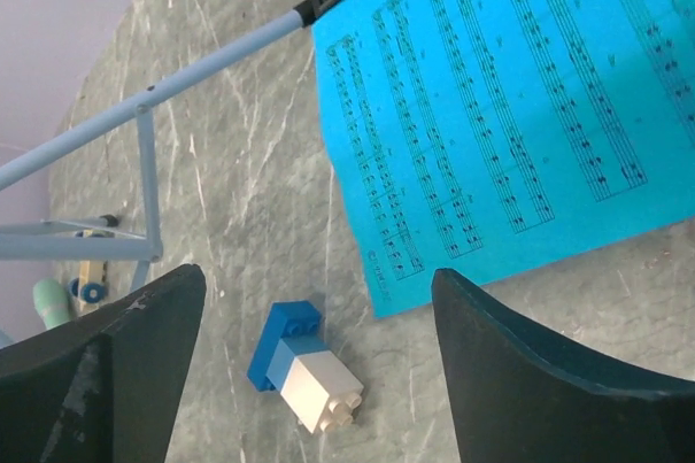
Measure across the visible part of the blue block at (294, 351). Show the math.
Physical span ≈ 4.2 cm
Edges: (267, 375), (314, 335)
Span in pixels = √((314 − 267)² + (375 − 335)²) = 62 px
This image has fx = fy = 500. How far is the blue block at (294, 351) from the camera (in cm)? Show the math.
Distance from the camera = focal length × physical span / span in pixels = 500 × 4.2 / 62 = 33.9 cm
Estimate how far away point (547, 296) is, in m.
0.245
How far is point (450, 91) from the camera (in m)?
0.288
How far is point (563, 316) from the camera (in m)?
0.239
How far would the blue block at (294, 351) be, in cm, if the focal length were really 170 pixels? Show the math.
Distance from the camera = focal length × physical span / span in pixels = 170 × 4.2 / 62 = 11.5 cm
